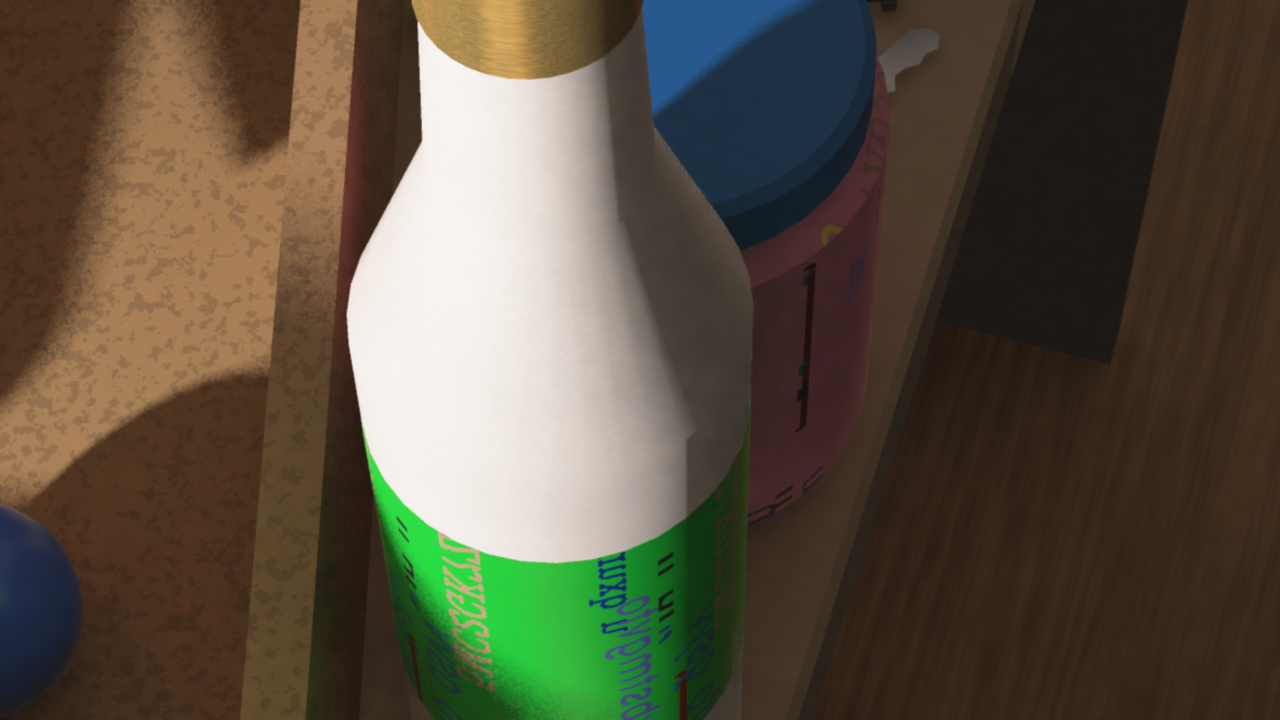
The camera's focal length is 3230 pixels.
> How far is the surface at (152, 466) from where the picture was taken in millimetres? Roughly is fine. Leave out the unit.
619
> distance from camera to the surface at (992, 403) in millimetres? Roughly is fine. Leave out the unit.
1615
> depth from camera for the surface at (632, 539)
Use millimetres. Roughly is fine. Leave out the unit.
479
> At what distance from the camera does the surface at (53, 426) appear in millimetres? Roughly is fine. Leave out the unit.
624
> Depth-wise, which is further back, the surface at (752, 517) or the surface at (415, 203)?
surface at (752, 517)
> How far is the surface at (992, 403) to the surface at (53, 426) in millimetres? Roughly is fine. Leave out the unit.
1032
